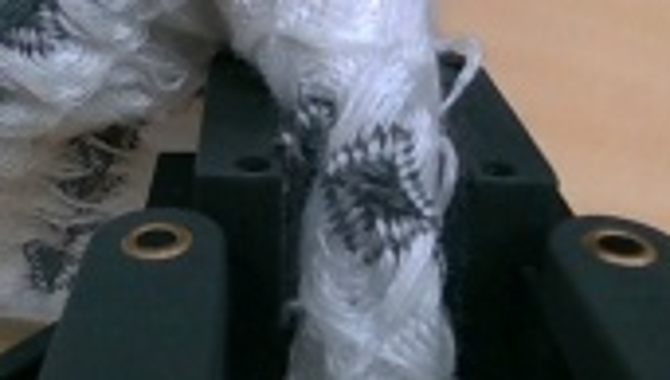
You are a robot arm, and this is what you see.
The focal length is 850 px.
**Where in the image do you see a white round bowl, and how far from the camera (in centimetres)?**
I can't spot any white round bowl.

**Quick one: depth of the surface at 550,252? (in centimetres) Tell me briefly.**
Somewhere near 7.6 centimeters.

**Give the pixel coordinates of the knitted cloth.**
29,5

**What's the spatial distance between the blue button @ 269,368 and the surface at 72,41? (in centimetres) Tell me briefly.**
I don't see any blue button in this image.

